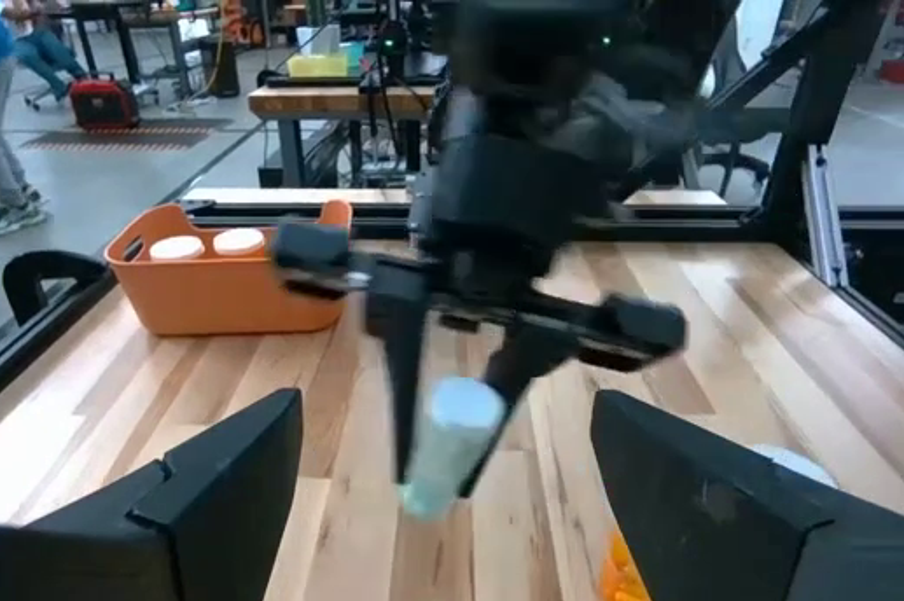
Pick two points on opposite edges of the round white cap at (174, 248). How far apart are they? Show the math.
Real span ~ 4.8 cm
Edges: (151, 248), (203, 248)
Span in pixels = 203 - 151 = 52 px
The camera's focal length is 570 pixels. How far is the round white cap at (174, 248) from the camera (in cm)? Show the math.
Distance from the camera = focal length * real span / span in pixels = 570 * 4.8 / 52 = 52.6 cm
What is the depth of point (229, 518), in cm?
7.2
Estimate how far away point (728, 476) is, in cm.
7.1
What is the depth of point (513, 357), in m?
0.24
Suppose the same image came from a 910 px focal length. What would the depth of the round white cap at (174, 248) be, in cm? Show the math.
Distance from the camera = focal length * real span / span in pixels = 910 * 4.8 / 52 = 84.0 cm
